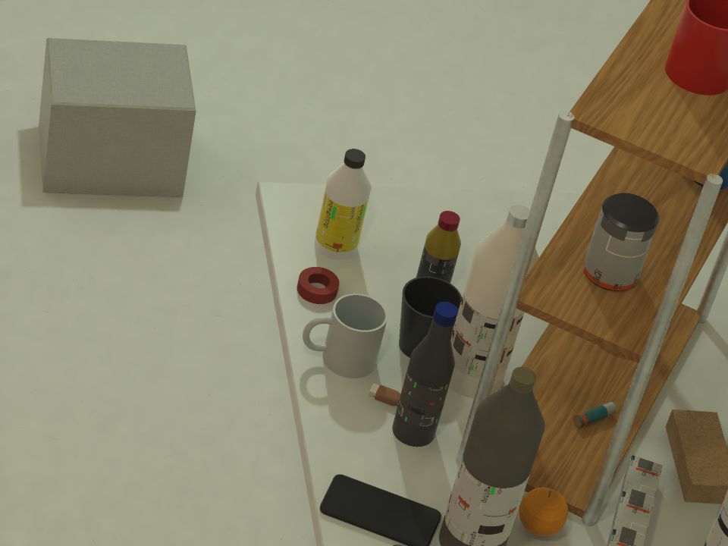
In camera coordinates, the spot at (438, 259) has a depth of 3.03 metres.
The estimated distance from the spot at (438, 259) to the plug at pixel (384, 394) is 0.24 metres.
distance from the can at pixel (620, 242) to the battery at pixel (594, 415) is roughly 0.37 metres
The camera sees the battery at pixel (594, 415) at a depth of 2.93 metres.
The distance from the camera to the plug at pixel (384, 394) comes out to 2.91 metres.
